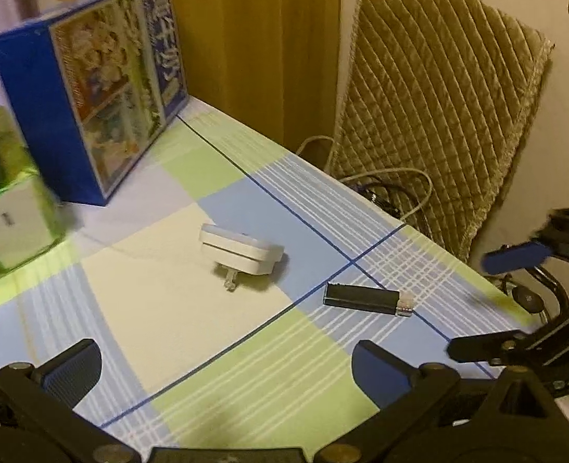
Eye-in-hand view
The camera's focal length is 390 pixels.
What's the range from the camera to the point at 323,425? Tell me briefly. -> 25.9 cm from the camera.
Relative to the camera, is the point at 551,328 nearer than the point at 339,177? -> yes
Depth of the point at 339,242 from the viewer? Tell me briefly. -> 39.5 cm, roughly.
